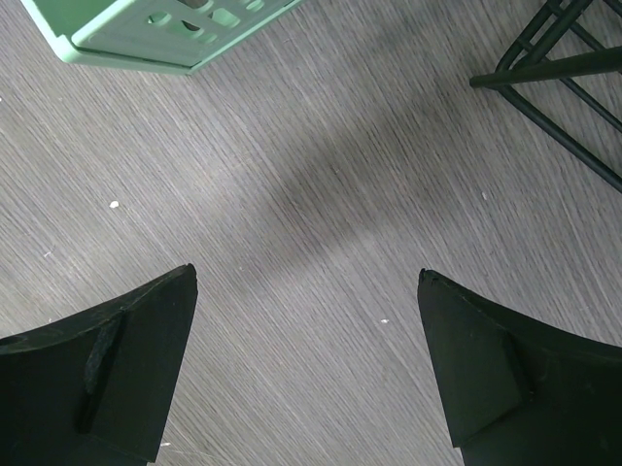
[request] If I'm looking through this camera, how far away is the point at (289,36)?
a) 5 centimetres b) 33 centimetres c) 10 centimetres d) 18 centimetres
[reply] d)
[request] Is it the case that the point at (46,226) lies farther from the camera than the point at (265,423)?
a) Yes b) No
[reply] b)
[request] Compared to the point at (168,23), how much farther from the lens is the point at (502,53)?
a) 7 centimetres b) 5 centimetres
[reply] b)
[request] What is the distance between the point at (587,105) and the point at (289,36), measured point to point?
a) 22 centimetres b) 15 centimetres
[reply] b)
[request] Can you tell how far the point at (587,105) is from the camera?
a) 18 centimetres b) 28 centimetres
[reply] a)
